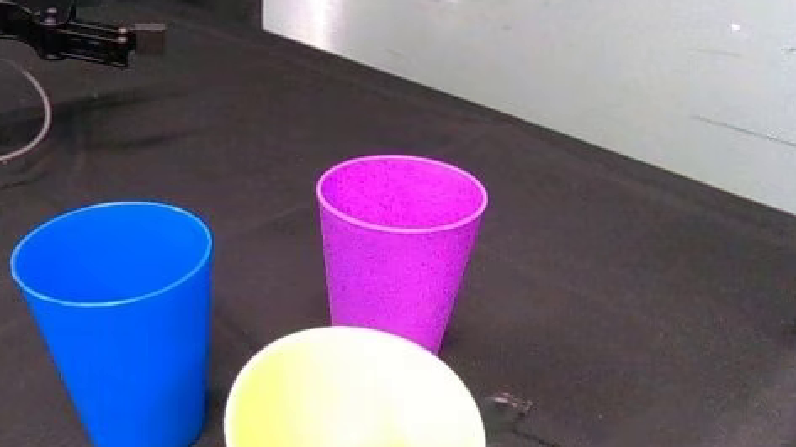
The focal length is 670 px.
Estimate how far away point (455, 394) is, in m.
0.164
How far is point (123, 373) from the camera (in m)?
0.207
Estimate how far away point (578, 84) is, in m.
0.763
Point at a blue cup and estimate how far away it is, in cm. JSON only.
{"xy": [123, 326], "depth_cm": 19.3}
